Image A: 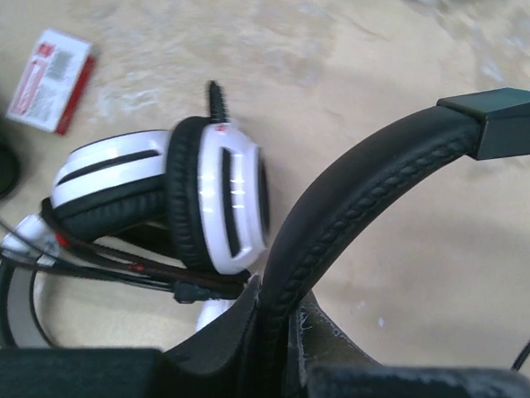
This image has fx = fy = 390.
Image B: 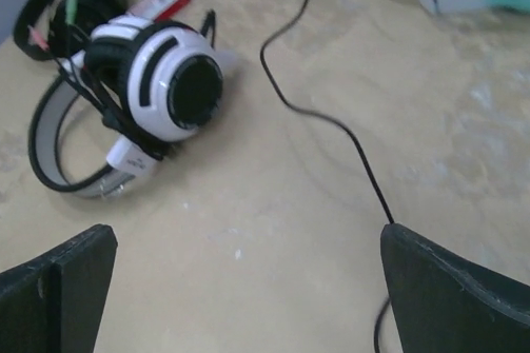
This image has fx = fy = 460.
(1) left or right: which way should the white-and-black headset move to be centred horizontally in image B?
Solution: right
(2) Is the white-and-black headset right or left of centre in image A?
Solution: left
